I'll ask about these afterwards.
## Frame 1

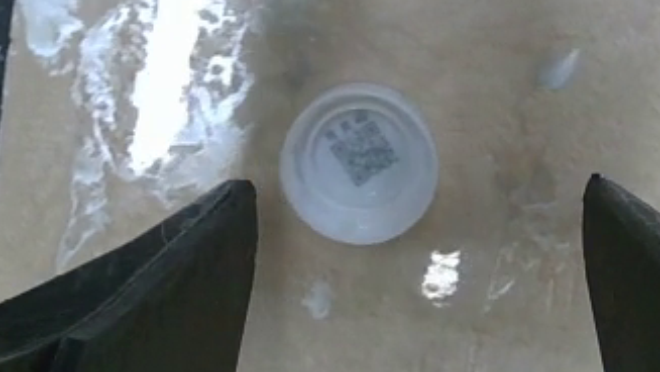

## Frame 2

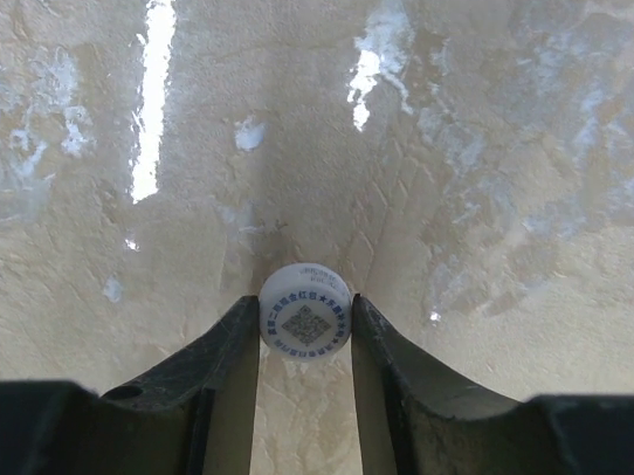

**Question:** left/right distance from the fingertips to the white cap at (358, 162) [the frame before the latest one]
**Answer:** left 0.012m

